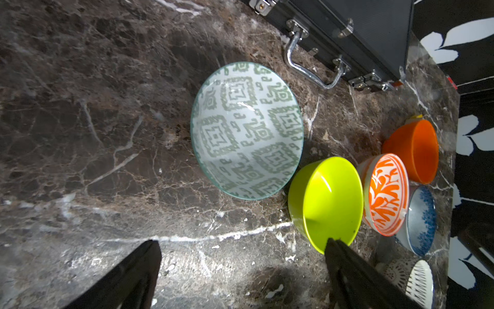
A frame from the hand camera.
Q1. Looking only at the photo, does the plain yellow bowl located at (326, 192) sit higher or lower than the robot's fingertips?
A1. higher

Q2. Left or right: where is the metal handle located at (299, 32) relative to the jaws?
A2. right

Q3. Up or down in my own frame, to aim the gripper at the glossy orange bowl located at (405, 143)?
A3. down

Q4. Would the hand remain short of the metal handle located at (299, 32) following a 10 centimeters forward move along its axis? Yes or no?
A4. yes

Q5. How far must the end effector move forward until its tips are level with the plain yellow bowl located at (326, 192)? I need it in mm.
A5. about 144 millimeters

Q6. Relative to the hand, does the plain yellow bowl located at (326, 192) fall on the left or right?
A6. right

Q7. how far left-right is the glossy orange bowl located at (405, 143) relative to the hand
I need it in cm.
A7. right by 28.8 centimeters

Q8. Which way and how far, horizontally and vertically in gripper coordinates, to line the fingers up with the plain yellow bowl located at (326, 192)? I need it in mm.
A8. right by 128 millimeters / down by 84 millimeters

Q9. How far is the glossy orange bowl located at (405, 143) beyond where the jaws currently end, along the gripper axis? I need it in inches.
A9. about 8.5 inches

